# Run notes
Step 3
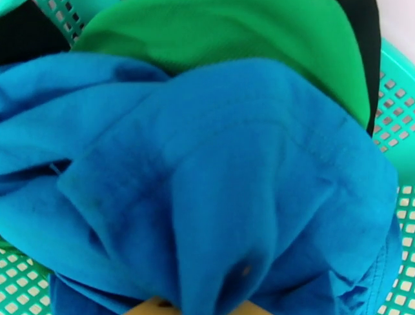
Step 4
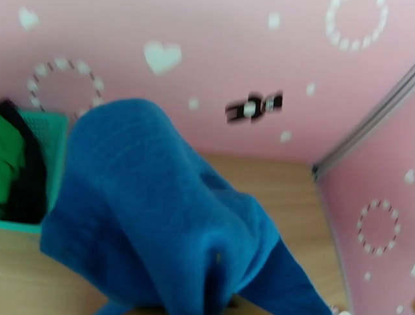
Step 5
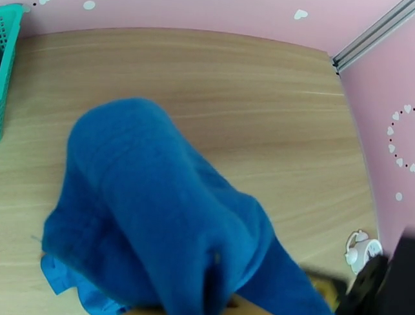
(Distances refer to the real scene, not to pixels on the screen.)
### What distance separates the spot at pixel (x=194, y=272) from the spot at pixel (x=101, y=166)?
0.042m or so.

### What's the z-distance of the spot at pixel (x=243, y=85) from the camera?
The spot at pixel (x=243, y=85) sits about 0.533m away.

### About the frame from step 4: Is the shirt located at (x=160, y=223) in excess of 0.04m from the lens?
yes

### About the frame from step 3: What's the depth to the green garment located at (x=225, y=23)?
Somewhere near 0.099m.

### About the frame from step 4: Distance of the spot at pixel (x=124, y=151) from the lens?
0.078m from the camera.

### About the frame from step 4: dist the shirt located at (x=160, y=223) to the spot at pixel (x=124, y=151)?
Just about 0.025m.

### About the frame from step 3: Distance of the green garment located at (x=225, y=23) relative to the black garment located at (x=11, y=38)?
Looks like 0.123m.

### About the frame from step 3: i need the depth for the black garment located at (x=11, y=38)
0.113m or so.

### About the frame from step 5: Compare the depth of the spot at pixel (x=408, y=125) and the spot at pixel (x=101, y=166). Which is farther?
Looks like the spot at pixel (x=408, y=125).

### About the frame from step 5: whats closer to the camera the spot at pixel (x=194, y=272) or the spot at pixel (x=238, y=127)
The spot at pixel (x=194, y=272) is closer.

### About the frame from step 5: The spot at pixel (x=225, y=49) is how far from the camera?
It's 0.548m away.

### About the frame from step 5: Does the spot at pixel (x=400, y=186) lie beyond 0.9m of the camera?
no

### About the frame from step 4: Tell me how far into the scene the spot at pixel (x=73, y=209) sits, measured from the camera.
That's 0.083m.

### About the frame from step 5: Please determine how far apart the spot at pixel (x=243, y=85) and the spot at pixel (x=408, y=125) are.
Around 0.450m.

